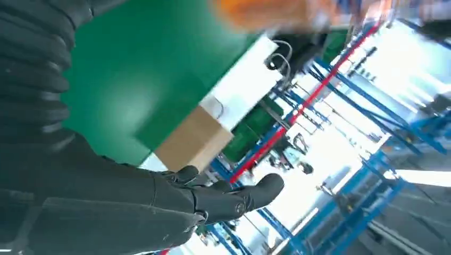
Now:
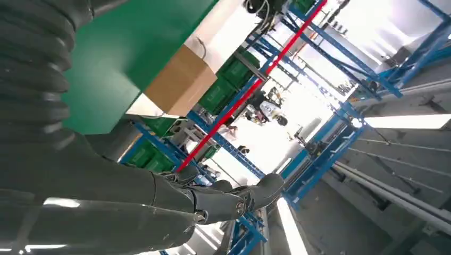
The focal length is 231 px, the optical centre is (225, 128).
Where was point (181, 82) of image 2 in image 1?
[193, 143]
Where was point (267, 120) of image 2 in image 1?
[291, 167]
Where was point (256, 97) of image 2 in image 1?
[279, 143]
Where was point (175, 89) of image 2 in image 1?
[187, 150]
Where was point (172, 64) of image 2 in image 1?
[186, 123]
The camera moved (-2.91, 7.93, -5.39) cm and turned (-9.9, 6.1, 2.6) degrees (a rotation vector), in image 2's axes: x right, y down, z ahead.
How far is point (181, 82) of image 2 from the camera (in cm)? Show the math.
In image 1: (193, 143)
Lens distortion: small
Without the rotation = (193, 143) rotated by (9.9, -6.1, -2.6) degrees = (167, 105)
Parallax in y = 105 − 82 = 23 px
Pixels from centre = 105 − 128 = -23 px
Depth = (focal length × move down − pixels from centre × move ahead) ÷ parallax = (231 × 7.93 − (-23) × (-5.39)) ÷ 23 = (1831.83 − 123.97) ÷ 23 = 1707.86 ÷ 23 = 74.3 cm
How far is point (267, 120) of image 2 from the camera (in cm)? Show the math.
In image 1: (291, 167)
Lens distortion: small
Without the rotation = (291, 167) rotated by (9.9, -6.1, -2.6) degrees = (265, 124)
Parallax in y = 124 − 120 = 4 px, too small to triangulate
Depth by eye ≈ 409.2 cm
